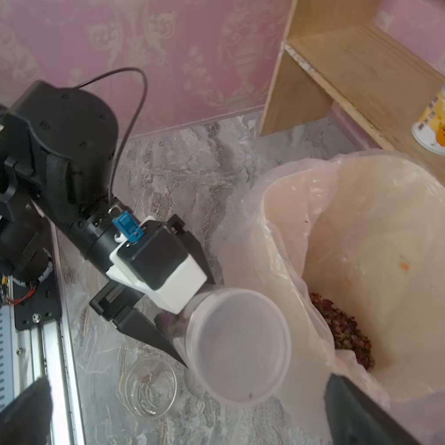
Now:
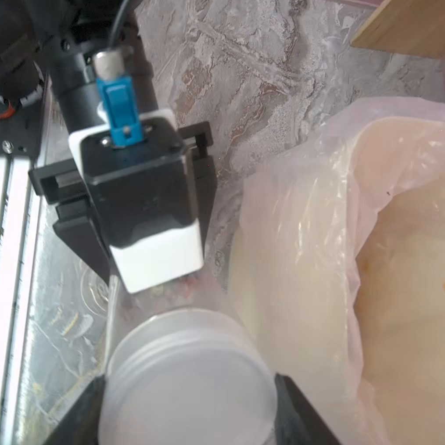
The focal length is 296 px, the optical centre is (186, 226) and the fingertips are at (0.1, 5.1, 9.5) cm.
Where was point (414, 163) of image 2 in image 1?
[313, 196]
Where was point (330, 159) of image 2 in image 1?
[253, 219]
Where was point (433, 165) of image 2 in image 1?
[324, 192]
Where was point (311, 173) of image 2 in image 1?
[248, 232]
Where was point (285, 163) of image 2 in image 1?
[232, 233]
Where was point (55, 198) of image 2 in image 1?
[109, 314]
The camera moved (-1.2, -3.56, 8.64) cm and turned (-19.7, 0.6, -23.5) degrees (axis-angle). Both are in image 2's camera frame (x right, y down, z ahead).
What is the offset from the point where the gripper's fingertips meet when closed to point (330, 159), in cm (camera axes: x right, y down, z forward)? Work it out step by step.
Match in image 1: (253, 219)
Lens distortion: small
With the camera's turn undone = (253, 219) rotated by (19.7, -0.6, 23.5) degrees = (272, 145)
Disparity in x = 272 − 330 = -58 px
Pixels from centre = 272 − 186 = 86 px
Depth = (focal length × move right − pixels from centre × move ahead) / disparity = (296 × (-1.2) − 86 × 8.64) / (-58) = (-355.2 − 743.04) / (-58) = -1098.24 / (-58) = 18.9 cm
Right of the camera ≈ 9.2 cm
Down from the camera ≈ -4.0 cm
Offset = (right, down, depth) − fingertips = (9.2, -4.0, 18.9) − (0.1, 5.1, 9.5) = (9.1, -9.1, 9.4) cm
Would closing now pinch that exact spot? no
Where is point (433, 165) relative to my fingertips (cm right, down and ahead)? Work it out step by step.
Match in image 1: (324, 192)
Lens distortion: small
With the camera's turn undone = (324, 192) rotated by (19.7, -0.6, 23.5) degrees = (353, 148)
Disparity in x = 353 − 433 = -80 px
Pixels from centre = 353 − 186 = 167 px
Depth = (focal length × move right − pixels from centre × move ahead) / disparity = (296 × (-1.2) − 167 × 8.64) / (-80) = (-355.2 − 1442.88) / (-80) = -1798.08 / (-80) = 22.5 cm
Right of the camera ≈ 18.8 cm
Down from the camera ≈ -4.4 cm
Offset = (right, down, depth) − fingertips = (18.8, -4.4, 22.5) − (0.1, 5.1, 9.5) = (18.7, -9.5, 13.0) cm
Would closing now pinch that exact spot? no
